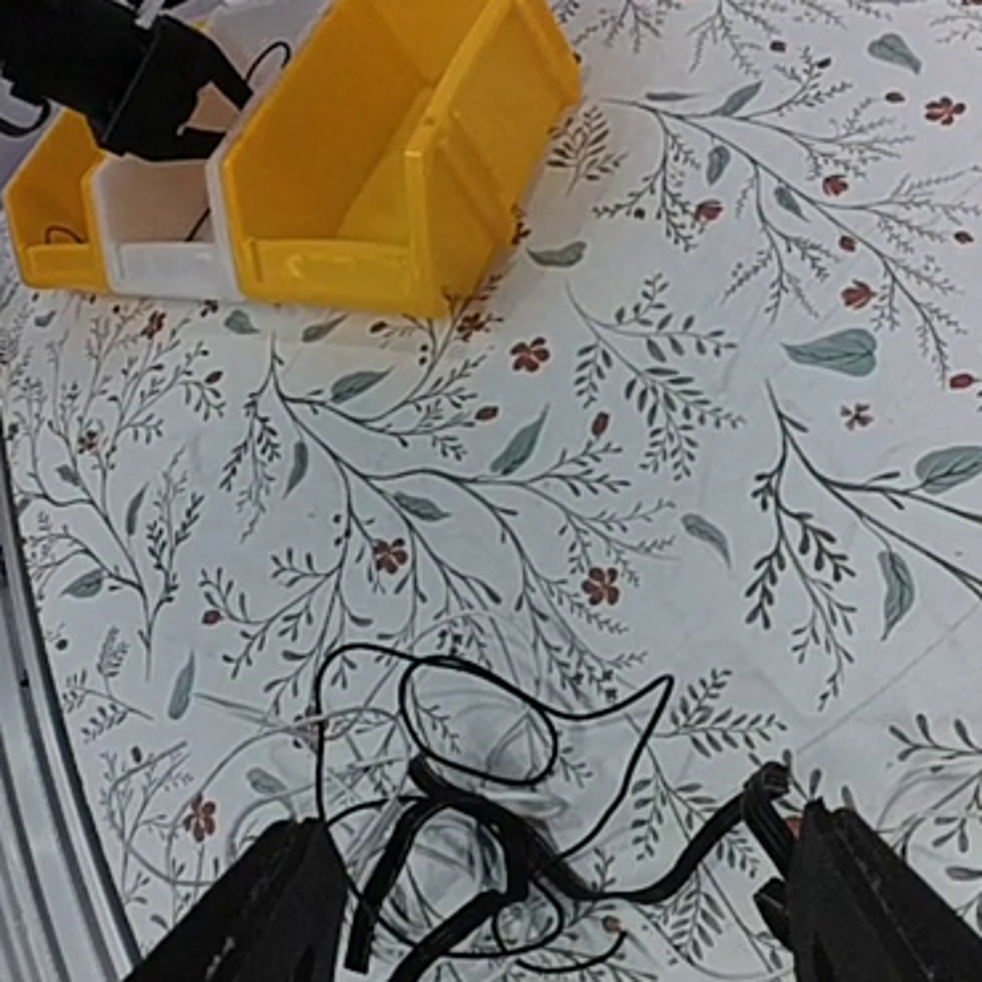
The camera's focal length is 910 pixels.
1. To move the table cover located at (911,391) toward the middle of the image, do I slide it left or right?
left
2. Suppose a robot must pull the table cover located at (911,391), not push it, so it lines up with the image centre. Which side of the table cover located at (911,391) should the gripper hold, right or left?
left
